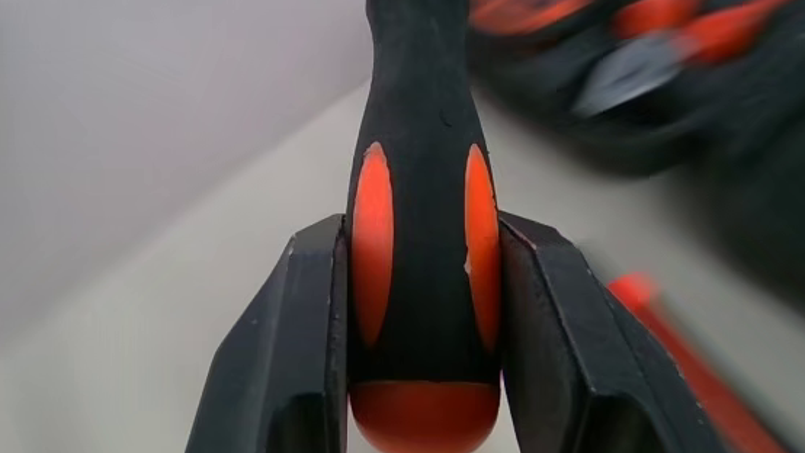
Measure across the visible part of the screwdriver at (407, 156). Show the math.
Actual size ≈ 2.0 cm
Edges: (355, 157), (486, 156)
Apparent size = √((486 − 355)² + (157 − 156)²) = 131 px
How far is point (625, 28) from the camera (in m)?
0.232
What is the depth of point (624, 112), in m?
0.207
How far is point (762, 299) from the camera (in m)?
0.175
